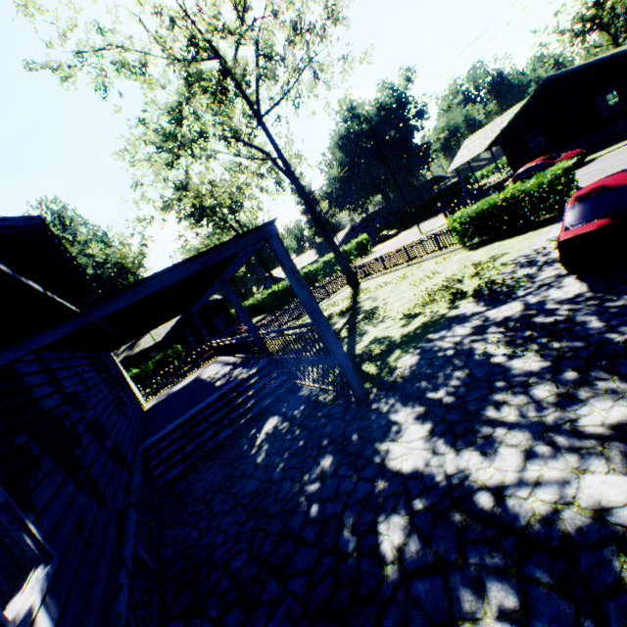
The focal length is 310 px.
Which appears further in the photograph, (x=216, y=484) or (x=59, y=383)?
(x=216, y=484)

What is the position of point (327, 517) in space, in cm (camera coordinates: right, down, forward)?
(21, 296, 454)

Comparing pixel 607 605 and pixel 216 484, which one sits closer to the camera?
pixel 607 605

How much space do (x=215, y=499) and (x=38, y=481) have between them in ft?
12.2

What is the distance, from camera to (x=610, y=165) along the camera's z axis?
1642 centimetres

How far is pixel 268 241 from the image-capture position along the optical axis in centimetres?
671

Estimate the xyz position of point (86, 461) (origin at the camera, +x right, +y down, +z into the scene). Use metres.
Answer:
(-3.82, 2.50, 5.28)

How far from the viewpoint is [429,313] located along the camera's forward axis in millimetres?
10188

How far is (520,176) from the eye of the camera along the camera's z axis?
23.4m

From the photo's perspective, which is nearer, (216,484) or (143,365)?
(216,484)

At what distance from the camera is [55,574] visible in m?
3.00

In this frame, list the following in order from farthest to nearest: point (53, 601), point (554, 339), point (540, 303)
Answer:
point (540, 303) > point (554, 339) > point (53, 601)

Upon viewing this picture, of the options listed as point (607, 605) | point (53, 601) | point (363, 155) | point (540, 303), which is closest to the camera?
point (607, 605)

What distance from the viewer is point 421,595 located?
119 inches

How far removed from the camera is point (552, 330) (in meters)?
5.77

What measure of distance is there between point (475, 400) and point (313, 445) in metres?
3.29

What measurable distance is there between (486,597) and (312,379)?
6.88 meters

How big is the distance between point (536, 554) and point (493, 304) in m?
6.53

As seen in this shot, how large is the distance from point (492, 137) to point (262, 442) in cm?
3600

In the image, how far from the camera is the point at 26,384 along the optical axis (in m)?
5.00

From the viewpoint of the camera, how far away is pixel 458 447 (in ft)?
14.7

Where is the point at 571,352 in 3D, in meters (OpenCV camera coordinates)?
(4.15, 0.62, 5.04)

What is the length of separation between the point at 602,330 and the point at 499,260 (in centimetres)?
710
